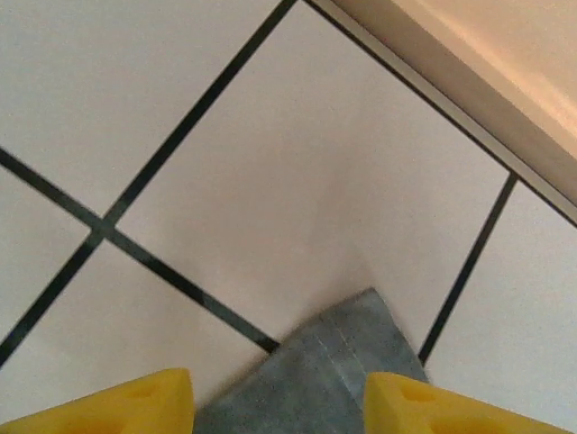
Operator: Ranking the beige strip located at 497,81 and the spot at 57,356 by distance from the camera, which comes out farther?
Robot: the beige strip located at 497,81
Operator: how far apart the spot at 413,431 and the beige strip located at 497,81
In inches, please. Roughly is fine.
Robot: 5 in
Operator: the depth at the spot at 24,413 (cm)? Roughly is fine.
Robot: 10 cm
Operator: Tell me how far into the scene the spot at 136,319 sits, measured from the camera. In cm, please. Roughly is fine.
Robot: 12 cm
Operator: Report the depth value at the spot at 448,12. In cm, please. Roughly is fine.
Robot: 14 cm
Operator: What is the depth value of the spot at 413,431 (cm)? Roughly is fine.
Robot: 7 cm
